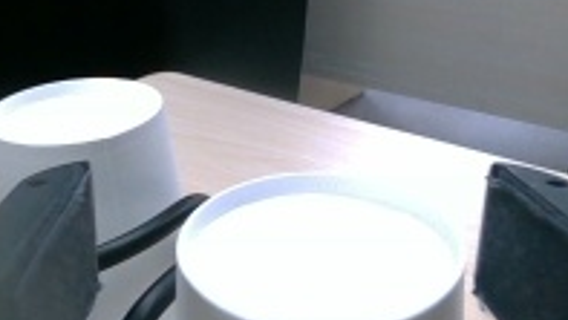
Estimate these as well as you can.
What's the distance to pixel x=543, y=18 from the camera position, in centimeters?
146.9 cm from the camera.
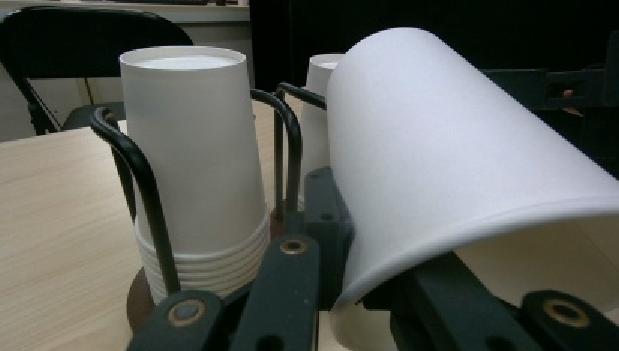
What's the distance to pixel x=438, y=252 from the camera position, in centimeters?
6.1 cm from the camera.
